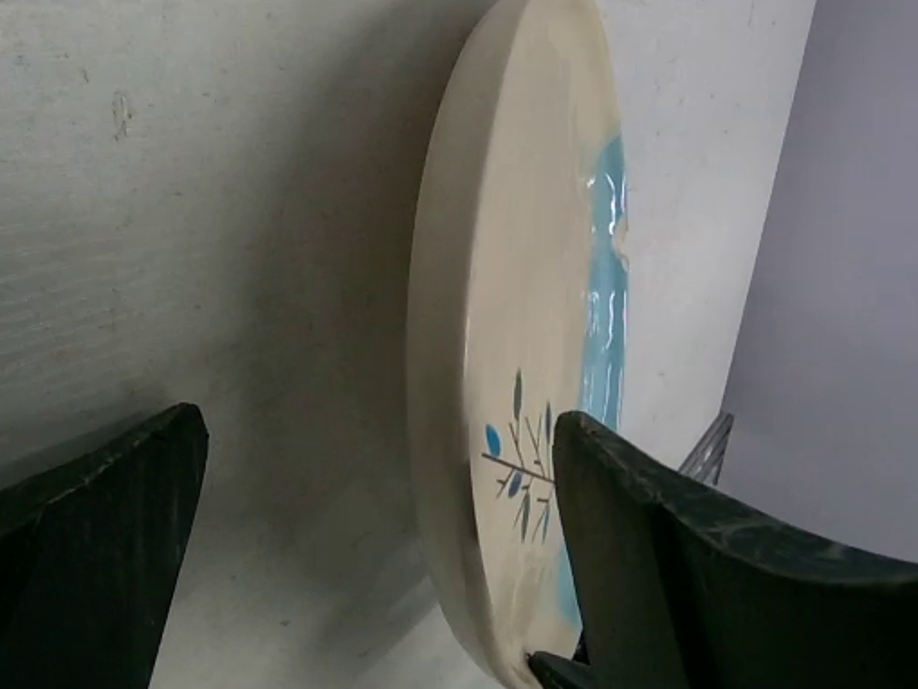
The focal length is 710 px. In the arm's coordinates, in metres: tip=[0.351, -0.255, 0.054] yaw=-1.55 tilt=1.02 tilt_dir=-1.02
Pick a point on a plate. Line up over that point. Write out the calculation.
Plate: pixel (516, 302)
Going straight down, the gripper lands at: (247, 374)
Error right in the picture ≈ 0.091 m
Error up in the picture ≈ -0.006 m (measured parallel to the ground, though from here the point appears above the landing spot)
Picture right, in the arm's axes = (cos(yaw), sin(yaw)) = (cos(-1.55), sin(-1.55)) = (0.021, -1.000)
Picture up, in the arm's axes = (-sin(yaw), cos(yaw)) = (1.000, 0.021)
Move = error right * picture right + error up * picture up = 0.091 * (0.021, -1.000) + (-0.006) * (1.000, 0.021) = (-0.004, -0.091) m
New position = tip + move = (0.351, -0.255) + (-0.004, -0.091) = (0.347, -0.346) m
Distance to move = sqrt((-0.004)^2 + (-0.091)^2) = 0.091 m
Lined up before moving (within 0.02 m)? 0.091 >= 0.02, so no
